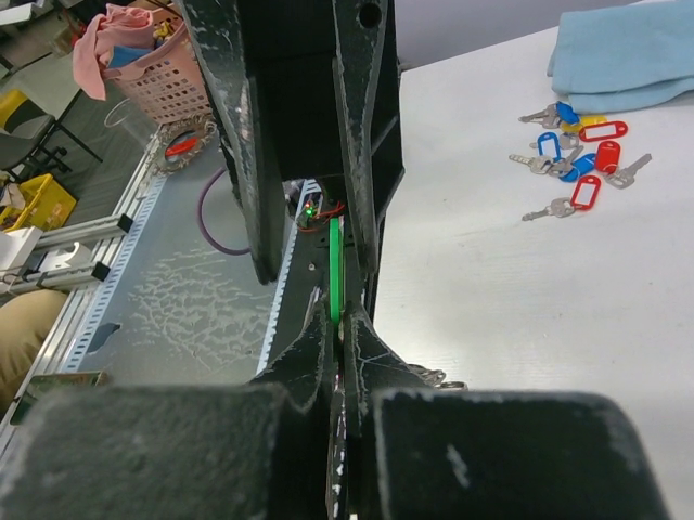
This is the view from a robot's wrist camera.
Along the optical axis, what's the offset from the spot at pixel <55, 143> to the spot at pixel <59, 76>?

The gap is 741 mm.

depth from camera for the spot at pixel <385, 37>

Looks like 150 mm.

Say whether the spot at pixel <669, 219> sits closer to the lens than the spot at pixel <190, 324> does. Return a boolean.

True

